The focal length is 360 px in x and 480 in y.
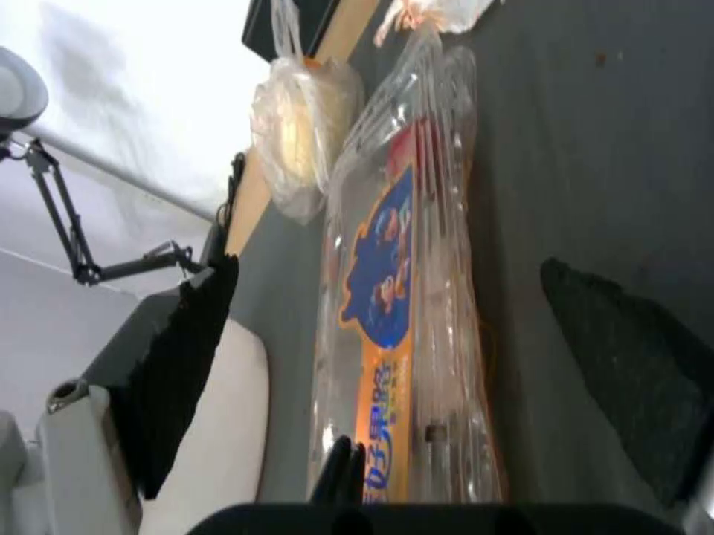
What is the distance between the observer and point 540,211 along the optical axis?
0.482 feet

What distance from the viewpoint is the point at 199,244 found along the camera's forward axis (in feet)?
3.270

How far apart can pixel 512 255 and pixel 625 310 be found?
65 mm

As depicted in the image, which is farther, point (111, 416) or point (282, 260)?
point (282, 260)

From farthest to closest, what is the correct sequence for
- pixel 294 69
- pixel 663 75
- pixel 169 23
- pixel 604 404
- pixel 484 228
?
pixel 169 23 → pixel 294 69 → pixel 484 228 → pixel 663 75 → pixel 604 404

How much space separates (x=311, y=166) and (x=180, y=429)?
21.6cm

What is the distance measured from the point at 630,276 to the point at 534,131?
0.065 metres

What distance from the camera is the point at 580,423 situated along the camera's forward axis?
0.118 m

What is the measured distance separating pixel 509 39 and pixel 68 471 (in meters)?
0.210

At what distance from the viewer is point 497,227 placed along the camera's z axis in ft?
0.534

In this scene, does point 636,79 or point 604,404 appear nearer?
point 604,404

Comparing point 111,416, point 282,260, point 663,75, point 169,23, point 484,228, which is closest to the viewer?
point 111,416

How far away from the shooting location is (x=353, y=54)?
359mm

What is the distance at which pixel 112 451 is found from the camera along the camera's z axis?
0.068 m

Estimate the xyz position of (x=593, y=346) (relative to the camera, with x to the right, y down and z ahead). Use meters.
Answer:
(0.063, 0.016, 0.097)

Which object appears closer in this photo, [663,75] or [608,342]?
[608,342]

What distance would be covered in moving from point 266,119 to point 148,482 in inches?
10.50

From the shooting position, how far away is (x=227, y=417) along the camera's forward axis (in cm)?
29.0

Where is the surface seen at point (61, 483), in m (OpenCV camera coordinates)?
(-0.050, 0.027, 0.061)

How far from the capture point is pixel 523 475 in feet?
0.421

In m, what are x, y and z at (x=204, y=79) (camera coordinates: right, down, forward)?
(-0.305, -0.279, 0.712)

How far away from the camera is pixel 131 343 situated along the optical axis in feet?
0.270

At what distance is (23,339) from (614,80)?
130.6 centimetres
